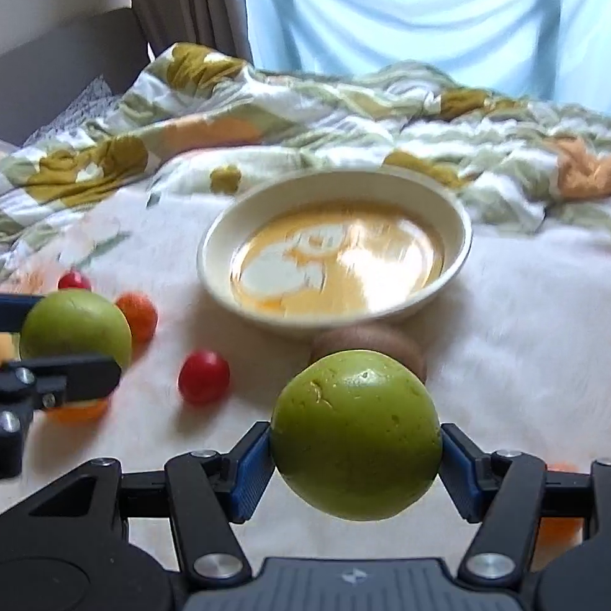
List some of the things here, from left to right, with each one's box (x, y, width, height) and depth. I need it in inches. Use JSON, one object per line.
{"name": "orange fruit", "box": [45, 398, 65, 27], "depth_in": 9.5}
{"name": "red tomato", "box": [57, 271, 35, 20], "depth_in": 12.7}
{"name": "orange fruit", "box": [115, 292, 43, 53], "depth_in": 11.3}
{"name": "red tomato", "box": [178, 350, 52, 55], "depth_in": 9.8}
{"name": "white bowl", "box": [197, 167, 275, 170], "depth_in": 14.1}
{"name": "brown round object", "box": [309, 324, 118, 59], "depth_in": 9.3}

